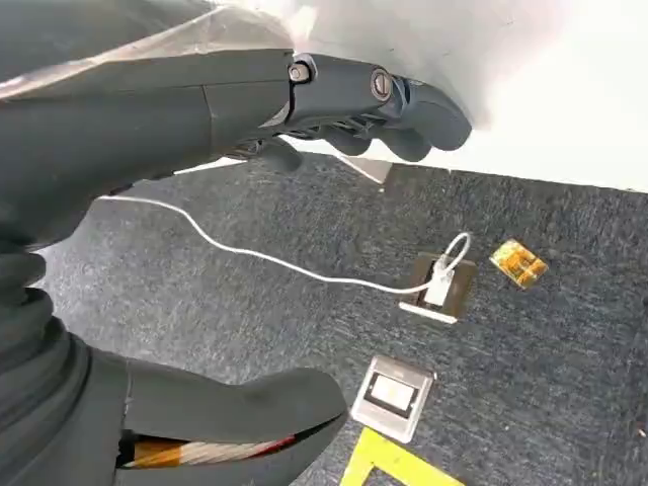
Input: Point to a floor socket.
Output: (433,290)
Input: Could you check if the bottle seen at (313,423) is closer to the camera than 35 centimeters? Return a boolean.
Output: Bottle not visible.
